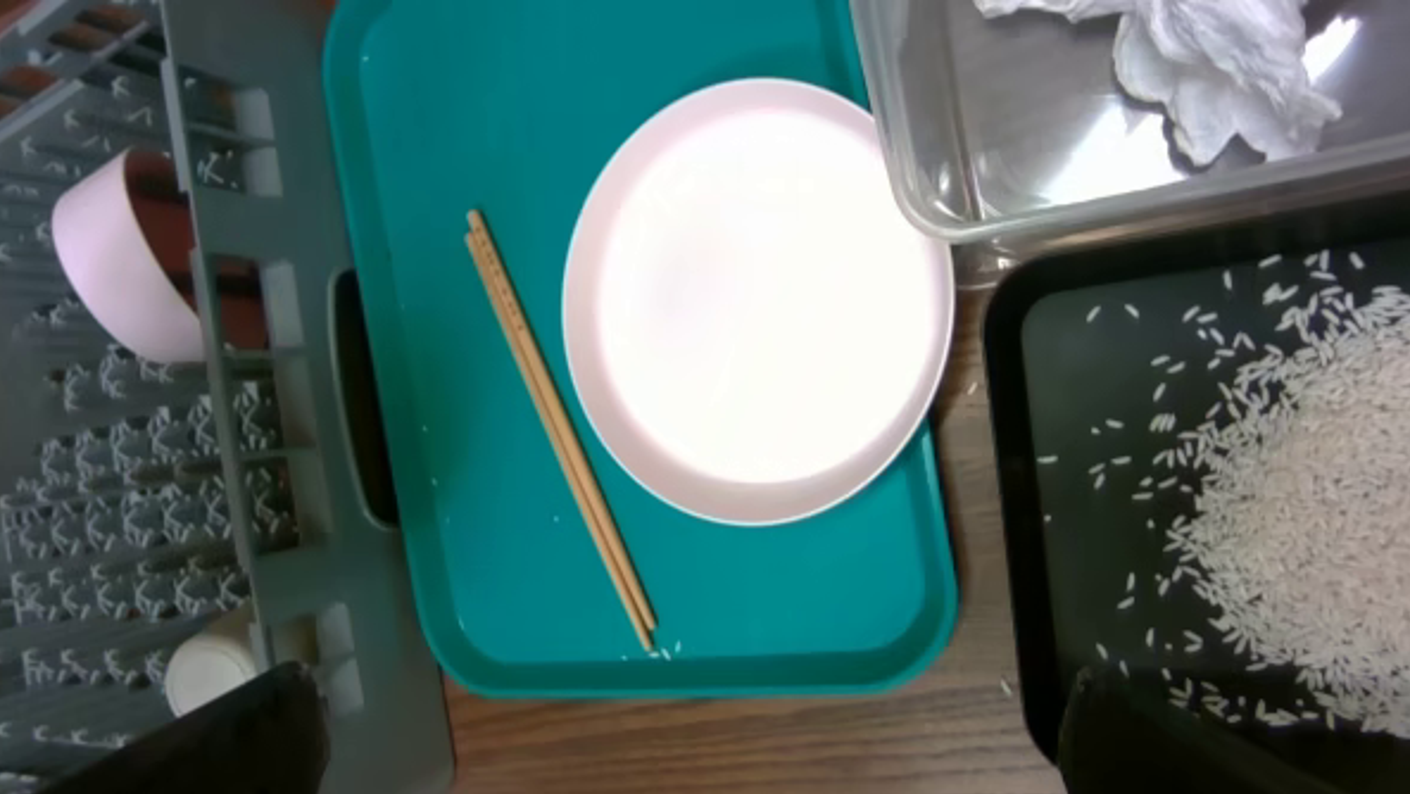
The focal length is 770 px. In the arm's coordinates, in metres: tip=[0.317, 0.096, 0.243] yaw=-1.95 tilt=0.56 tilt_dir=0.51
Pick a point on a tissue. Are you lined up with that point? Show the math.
Tissue: at (1209, 60)
Spot straight below the gripper: (957, 464)
Offset right in the image ≈ 0.074 m
Offset up in the image ≈ 0.133 m
Image right, in the arm's axes = (cos(yaw), sin(yaw)) = (cos(-1.95), sin(-1.95)) = (-0.370, -0.929)
Image up, in the arm's axes = (-sin(yaw), cos(yaw)) = (0.929, -0.370)
Move = offset right · image right + offset up · image up = 0.074 · (-0.370, -0.929) + 0.133 · (0.929, -0.370) = (0.096, -0.118) m
Goal = tip + move = (0.317, 0.096) + (0.096, -0.118) = (0.413, -0.022) m
Length of the move = √(0.096² + (-0.118)²) = 0.152 m
Lined up (within 0.02 m)? 0.152 ≥ 0.02, so no
